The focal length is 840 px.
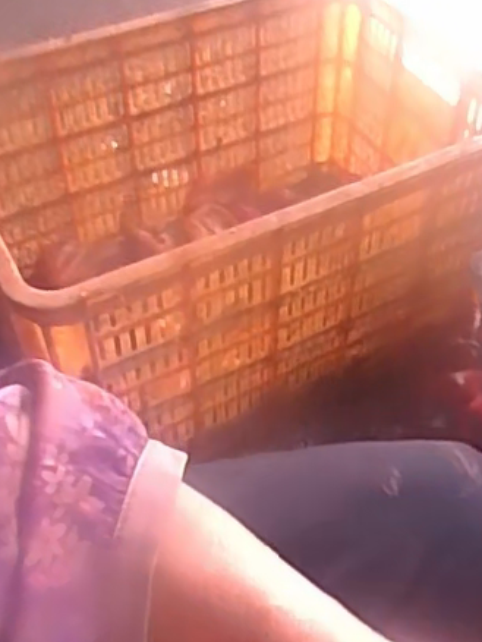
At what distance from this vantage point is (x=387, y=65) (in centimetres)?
97.1

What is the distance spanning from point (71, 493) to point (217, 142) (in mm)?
764

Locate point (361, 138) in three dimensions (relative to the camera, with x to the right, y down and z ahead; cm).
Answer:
(15.3, -23.3, 106.0)

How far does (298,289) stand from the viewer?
768 mm

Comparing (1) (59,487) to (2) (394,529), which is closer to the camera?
(1) (59,487)

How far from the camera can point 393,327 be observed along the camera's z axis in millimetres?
914

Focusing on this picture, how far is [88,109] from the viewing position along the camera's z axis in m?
0.92

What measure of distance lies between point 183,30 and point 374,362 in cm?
42.0

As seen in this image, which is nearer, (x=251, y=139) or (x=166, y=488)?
(x=166, y=488)

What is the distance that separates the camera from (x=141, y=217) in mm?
1053

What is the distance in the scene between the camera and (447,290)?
0.93 meters

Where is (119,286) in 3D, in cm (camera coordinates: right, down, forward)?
(-9.2, -2.7, 64.4)

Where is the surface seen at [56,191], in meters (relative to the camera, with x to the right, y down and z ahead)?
(-0.210, -0.148, 0.961)

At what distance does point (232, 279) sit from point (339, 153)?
451 mm

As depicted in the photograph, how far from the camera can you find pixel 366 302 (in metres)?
0.84

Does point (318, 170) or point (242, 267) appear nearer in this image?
point (242, 267)

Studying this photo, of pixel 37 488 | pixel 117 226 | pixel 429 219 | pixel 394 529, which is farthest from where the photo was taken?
pixel 117 226

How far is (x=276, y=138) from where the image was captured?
3.546 ft

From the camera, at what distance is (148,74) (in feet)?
3.04

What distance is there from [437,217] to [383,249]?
0.07 m

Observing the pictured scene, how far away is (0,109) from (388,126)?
1.495 ft

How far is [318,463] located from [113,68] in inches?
24.16

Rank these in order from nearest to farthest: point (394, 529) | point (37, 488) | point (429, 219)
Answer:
point (37, 488) → point (394, 529) → point (429, 219)
